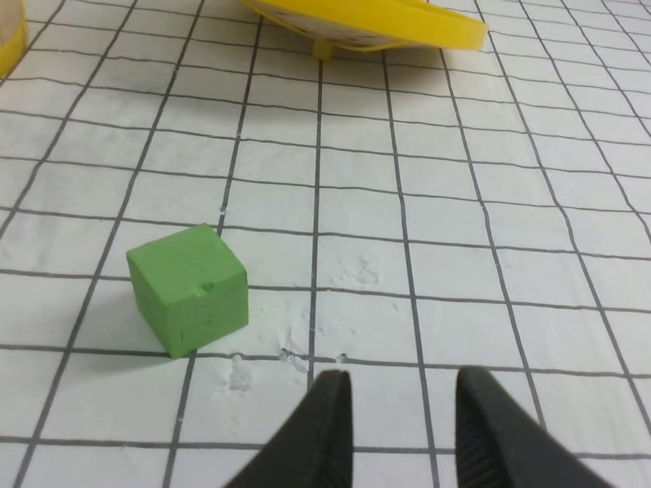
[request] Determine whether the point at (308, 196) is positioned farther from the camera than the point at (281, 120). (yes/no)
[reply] no
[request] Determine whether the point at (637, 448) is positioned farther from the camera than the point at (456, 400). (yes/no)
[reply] yes
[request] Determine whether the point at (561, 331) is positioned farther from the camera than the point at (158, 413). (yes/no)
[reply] yes
